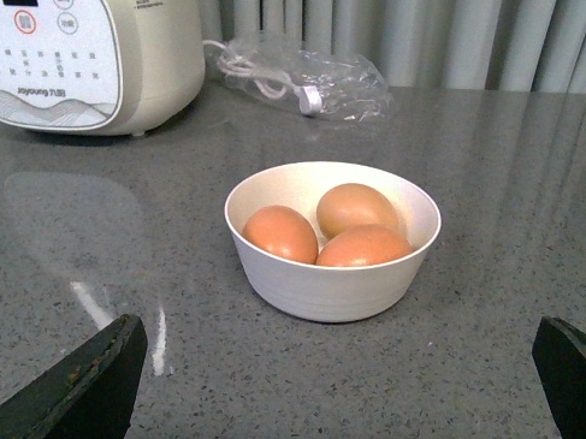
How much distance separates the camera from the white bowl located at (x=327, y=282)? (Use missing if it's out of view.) about 22.2cm
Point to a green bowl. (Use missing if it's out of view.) missing
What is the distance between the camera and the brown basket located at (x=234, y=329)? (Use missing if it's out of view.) missing
